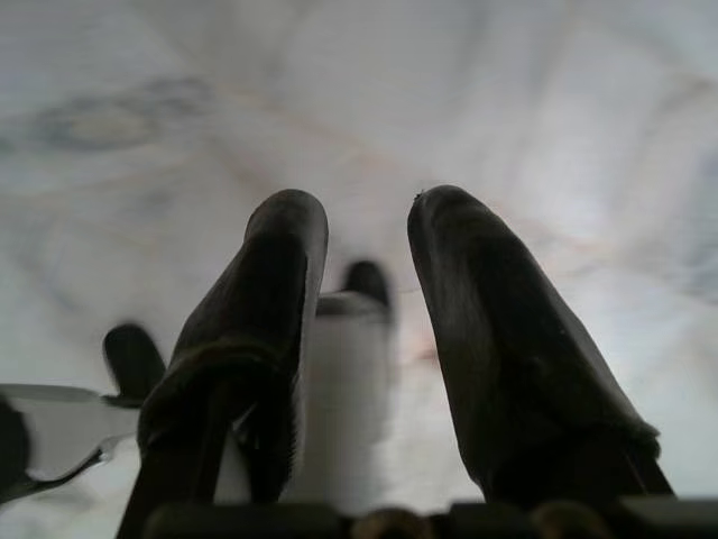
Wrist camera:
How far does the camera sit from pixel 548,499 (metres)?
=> 0.078 m.
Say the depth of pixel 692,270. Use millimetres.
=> 572 mm.
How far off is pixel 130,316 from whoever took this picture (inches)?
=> 24.7 in.
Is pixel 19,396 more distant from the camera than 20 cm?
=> Yep.
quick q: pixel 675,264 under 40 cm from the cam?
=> Nope.
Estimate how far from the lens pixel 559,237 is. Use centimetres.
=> 57.8 cm.
